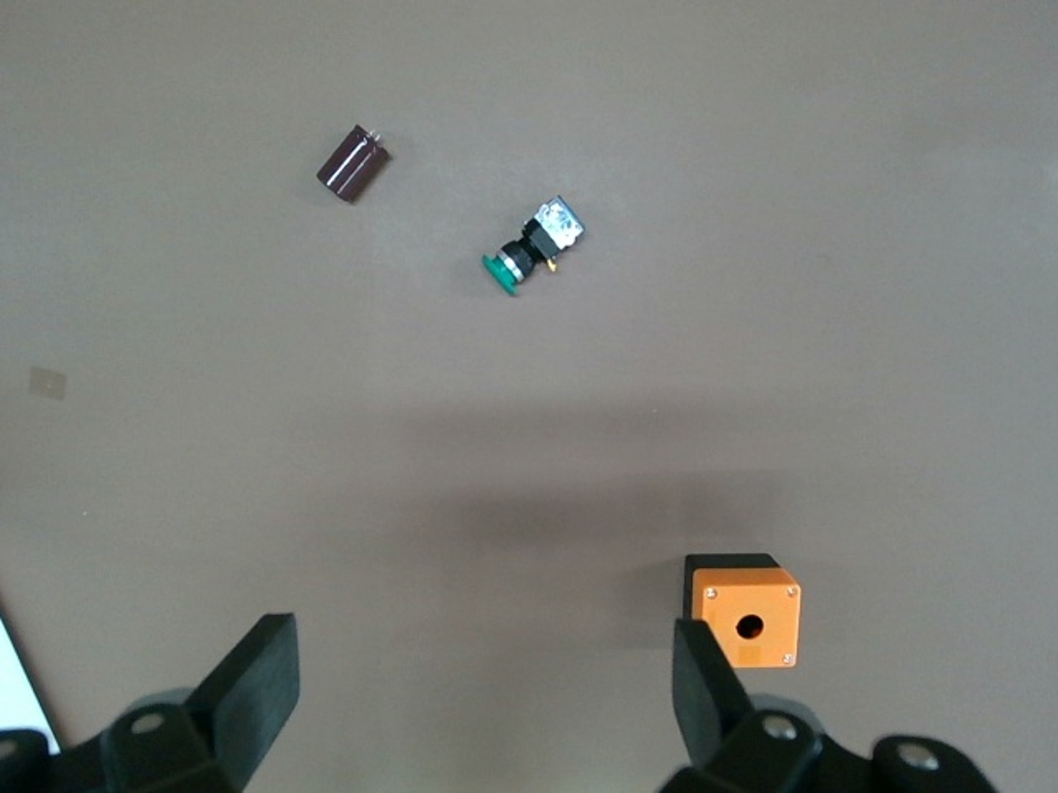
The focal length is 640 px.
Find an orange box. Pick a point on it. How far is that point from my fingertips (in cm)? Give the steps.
Where the fingertips would meet: pixel (491, 631), depth ~ 16.4 cm
Orange box: pixel (748, 598), depth ~ 50.3 cm
Forward = object depth - fingertip depth = 50.3 - 16.4 = 33.9 cm
Right of the fingertips ~ 18.0 cm
Down from the fingertips ~ 9.8 cm
Straight-line distance = sqrt(forward**2 + right**2 + down**2) = sqrt(33.9**2 + 18.0**2 + 9.8**2) = 39.6 cm
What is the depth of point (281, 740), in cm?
59.2
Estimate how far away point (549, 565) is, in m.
0.563
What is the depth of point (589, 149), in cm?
50.4
